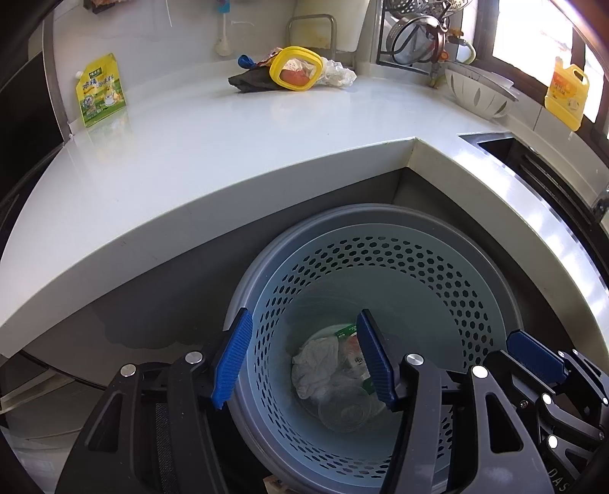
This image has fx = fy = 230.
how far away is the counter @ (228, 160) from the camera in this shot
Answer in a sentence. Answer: In this image, the depth of the counter @ (228, 160) is roughly 14.9 cm.
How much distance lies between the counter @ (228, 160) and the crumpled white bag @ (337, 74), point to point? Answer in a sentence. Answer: The counter @ (228, 160) and the crumpled white bag @ (337, 74) are 27.9 cm apart.
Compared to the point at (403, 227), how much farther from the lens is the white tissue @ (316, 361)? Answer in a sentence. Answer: Subtracting the depth of the point at (403, 227) from that of the white tissue @ (316, 361) gives 11.8 cm.
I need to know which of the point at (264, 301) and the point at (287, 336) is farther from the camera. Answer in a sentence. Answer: Between the point at (264, 301) and the point at (287, 336), the more distant from the lens is the point at (287, 336).
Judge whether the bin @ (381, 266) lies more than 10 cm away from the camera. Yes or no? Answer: Yes.
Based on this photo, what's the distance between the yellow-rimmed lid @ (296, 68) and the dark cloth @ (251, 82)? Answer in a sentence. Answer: The estimated distance from the dark cloth @ (251, 82) to the yellow-rimmed lid @ (296, 68) is 6.7 cm.
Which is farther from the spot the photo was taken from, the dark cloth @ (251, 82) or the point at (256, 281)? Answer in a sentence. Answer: For the dark cloth @ (251, 82) versus the point at (256, 281), the deeper object is the dark cloth @ (251, 82).
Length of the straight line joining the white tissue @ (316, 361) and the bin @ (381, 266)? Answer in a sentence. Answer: Measured point to point, the white tissue @ (316, 361) and the bin @ (381, 266) are 18.6 cm apart.
